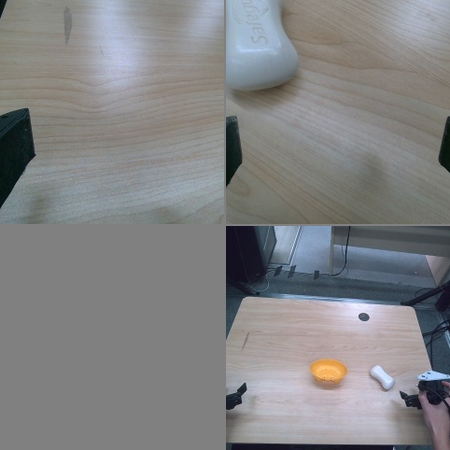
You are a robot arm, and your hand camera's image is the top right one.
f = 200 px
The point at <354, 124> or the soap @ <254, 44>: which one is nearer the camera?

the soap @ <254, 44>

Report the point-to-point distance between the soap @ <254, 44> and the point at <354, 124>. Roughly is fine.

8 centimeters

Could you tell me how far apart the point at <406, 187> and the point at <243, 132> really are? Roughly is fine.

11 centimeters

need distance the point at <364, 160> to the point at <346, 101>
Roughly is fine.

4 centimeters

